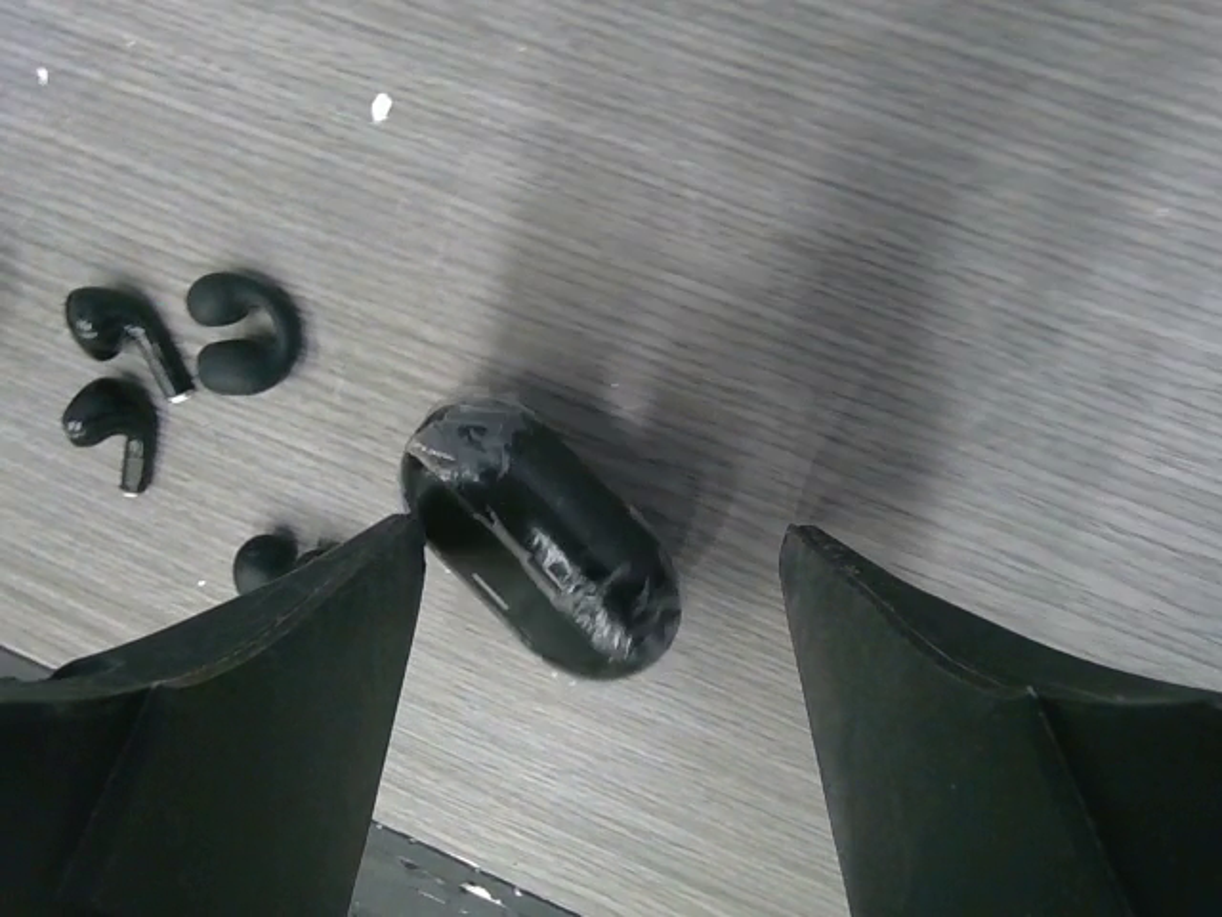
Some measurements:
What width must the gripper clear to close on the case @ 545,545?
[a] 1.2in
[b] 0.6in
a

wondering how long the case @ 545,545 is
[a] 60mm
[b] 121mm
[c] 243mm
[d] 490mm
a

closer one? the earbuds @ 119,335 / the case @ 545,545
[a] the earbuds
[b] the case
b

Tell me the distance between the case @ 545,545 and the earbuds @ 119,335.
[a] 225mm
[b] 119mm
b

